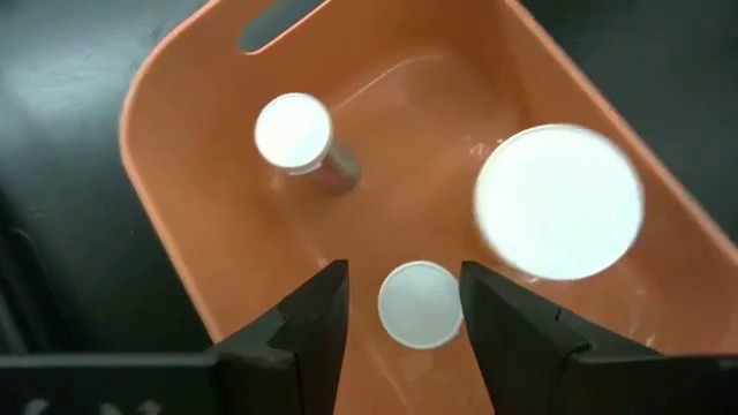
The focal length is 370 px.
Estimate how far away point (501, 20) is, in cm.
14.4
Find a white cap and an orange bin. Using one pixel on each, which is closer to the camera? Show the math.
White cap: at (557, 190), depth ≈ 11.6 cm
Orange bin: at (436, 74), depth ≈ 19.0 cm
Compare the depths: 11.6 < 19.0
Answer: white cap
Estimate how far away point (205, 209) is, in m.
0.149
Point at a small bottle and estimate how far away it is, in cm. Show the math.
Location: (298, 145)
Edge pixels: (295, 174), (327, 111)
Span in pixels = √((327 - 295)² + (174 - 111)²) = 71 px
True span ≈ 2.5 cm
Depth = focal length × true span / span in pixels = 370 × 2.5 / 71 = 13.0 cm
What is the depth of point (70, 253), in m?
0.223
